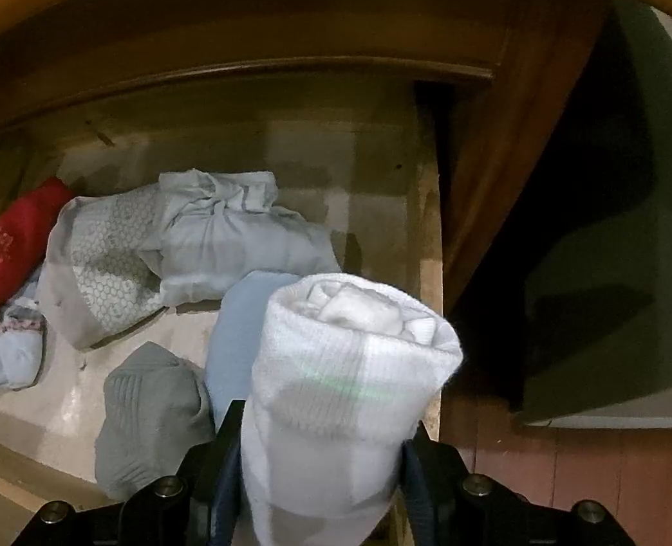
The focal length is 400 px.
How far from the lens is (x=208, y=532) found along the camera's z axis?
6.1cm

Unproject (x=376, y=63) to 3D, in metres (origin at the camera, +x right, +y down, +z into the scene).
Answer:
(0.014, -0.070, 0.119)

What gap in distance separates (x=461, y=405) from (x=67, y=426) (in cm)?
41.0

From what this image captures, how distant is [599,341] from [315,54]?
0.242m

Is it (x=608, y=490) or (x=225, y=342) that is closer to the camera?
(x=225, y=342)

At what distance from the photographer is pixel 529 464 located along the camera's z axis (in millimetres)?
406

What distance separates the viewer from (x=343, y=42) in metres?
0.112

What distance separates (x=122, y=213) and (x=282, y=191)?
0.106m

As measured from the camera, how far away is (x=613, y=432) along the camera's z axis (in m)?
0.408

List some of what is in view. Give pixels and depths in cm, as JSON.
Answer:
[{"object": "grey sock", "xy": [151, 413], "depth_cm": 15.9}, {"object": "grey patterned garment", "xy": [100, 271], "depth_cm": 20.6}]

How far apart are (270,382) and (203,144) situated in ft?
0.834

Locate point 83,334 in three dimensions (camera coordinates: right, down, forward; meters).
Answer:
(-0.156, 0.035, 0.207)

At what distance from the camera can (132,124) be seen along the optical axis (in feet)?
0.918

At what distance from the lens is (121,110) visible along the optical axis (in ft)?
0.864

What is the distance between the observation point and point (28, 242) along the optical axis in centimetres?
21.8

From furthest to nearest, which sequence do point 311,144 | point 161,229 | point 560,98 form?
point 311,144, point 161,229, point 560,98

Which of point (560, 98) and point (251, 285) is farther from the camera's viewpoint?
point (251, 285)

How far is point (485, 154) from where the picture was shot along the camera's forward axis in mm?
154
